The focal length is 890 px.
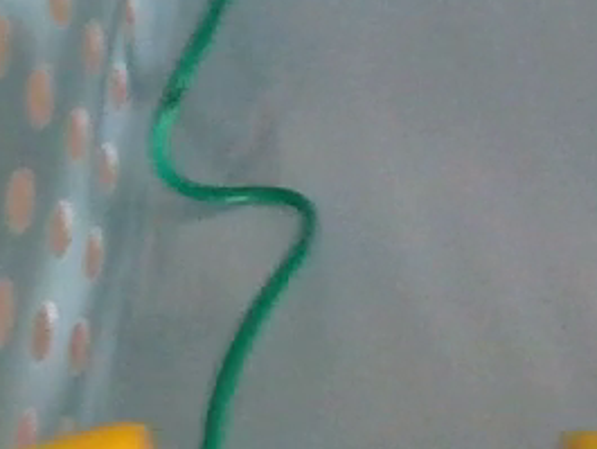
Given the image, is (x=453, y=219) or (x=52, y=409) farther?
(x=453, y=219)

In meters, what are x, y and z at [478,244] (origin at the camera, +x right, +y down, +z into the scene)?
(0.034, 0.004, 0.166)

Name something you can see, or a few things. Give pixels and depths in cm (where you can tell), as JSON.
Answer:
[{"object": "thin green wire", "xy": [230, 192]}, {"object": "pale blue perforated plastic basket", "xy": [12, 75], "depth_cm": 11.1}]

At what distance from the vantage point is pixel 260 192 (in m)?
0.169

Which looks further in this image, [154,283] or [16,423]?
[154,283]

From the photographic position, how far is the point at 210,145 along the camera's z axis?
17.2 centimetres

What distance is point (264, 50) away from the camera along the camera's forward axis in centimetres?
17.7

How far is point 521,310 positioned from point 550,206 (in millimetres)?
21

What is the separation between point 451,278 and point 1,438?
0.083m

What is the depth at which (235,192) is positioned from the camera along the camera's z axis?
0.169m

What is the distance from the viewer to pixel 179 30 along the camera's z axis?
6.97 inches

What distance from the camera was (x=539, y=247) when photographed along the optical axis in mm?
165

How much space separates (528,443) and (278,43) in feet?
0.293

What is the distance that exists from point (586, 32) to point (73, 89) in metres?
0.104

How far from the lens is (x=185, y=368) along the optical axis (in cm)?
16.2

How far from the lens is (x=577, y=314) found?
0.531 ft

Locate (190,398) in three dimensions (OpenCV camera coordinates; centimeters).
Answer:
(-1.9, 3.0, 16.0)

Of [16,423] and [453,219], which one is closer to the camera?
[16,423]
